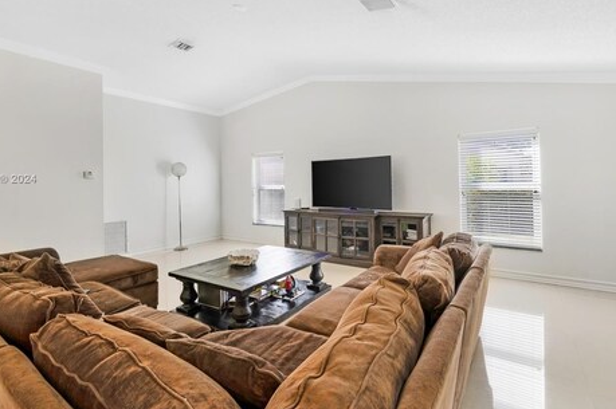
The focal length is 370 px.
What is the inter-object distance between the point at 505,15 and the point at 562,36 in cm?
66

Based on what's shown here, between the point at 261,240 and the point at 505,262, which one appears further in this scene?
the point at 261,240

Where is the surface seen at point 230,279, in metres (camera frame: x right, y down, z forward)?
(-0.61, 0.57, 2.88)

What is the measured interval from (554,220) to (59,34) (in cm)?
578

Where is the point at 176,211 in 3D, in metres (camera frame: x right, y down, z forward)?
(-2.34, 0.10, 6.44)

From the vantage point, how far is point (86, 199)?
14.9 ft

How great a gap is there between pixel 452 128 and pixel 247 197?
3.79m

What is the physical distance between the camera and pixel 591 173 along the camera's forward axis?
409cm

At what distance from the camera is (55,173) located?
4.23 metres

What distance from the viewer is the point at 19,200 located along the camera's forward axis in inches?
155

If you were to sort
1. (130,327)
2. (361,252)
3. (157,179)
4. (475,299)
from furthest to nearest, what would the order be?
1. (157,179)
2. (361,252)
3. (475,299)
4. (130,327)

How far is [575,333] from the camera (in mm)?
3078

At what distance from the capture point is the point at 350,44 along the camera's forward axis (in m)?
3.99

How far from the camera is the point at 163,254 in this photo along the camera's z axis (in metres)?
5.99

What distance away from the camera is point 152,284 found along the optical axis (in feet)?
10.8

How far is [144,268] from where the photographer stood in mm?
3208

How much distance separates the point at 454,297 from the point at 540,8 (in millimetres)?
2267

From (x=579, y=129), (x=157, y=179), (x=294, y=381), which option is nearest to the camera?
(x=294, y=381)

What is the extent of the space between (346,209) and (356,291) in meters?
2.97

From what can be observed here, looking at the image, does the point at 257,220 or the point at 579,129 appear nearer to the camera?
the point at 579,129

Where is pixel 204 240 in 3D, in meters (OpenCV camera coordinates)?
(-1.99, 0.67, 7.01)

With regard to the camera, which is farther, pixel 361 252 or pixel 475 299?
pixel 361 252

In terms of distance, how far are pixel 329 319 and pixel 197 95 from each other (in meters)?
5.11
